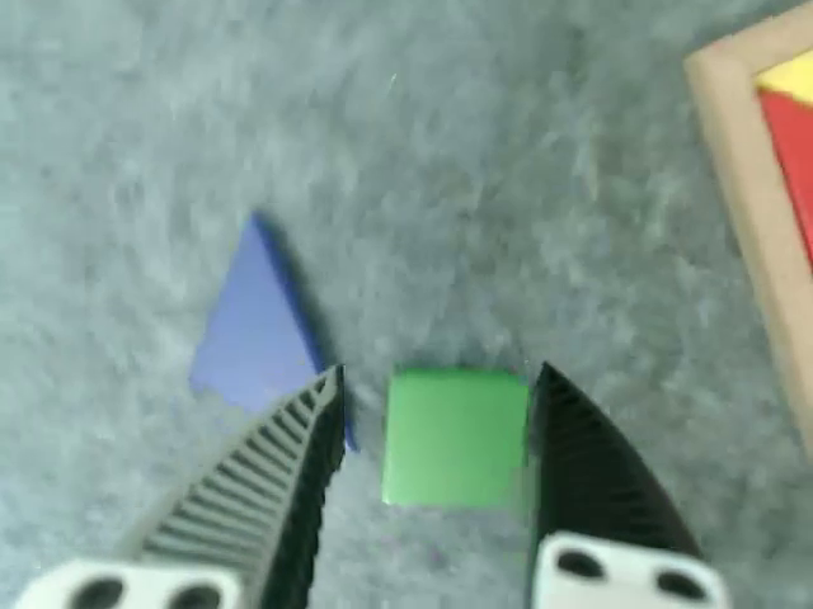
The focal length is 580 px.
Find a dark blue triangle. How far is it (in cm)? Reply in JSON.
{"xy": [261, 324], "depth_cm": 13.8}
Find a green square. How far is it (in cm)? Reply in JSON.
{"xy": [456, 435], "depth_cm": 13.8}
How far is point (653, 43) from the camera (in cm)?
12.8
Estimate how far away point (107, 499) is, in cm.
15.8
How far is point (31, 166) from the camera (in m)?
0.140
